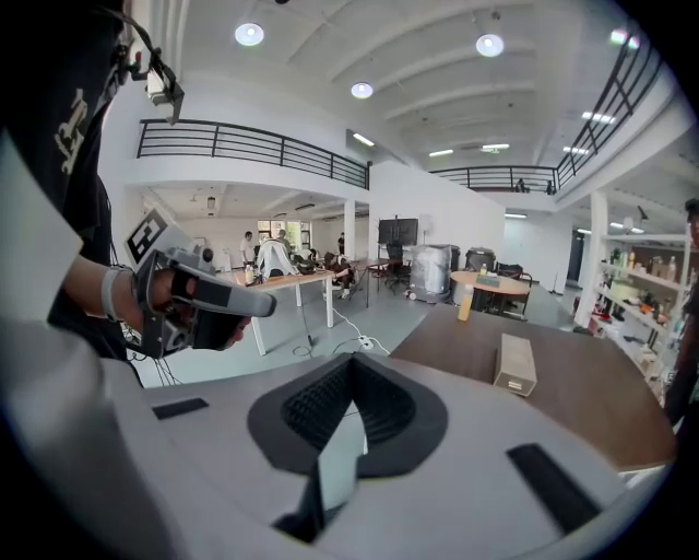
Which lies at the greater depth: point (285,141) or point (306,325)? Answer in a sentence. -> From the camera's viewpoint, the farther of point (285,141) and point (306,325) is point (285,141).
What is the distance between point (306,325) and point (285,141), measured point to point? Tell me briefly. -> As the crow flies, point (306,325) to point (285,141) is 4.05 m.
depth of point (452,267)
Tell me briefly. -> By my estimate, point (452,267) is 3.22 m from the camera.
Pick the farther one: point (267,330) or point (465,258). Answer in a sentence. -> Of point (267,330) and point (465,258), the one sitting further away is point (465,258).
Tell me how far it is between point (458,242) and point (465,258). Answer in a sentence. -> The direct distance between point (458,242) and point (465,258) works out to 0.44 m.
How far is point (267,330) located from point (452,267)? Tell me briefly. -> Straight-line distance, point (267,330) to point (452,267): 3.64 m.
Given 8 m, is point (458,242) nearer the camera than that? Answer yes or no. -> yes
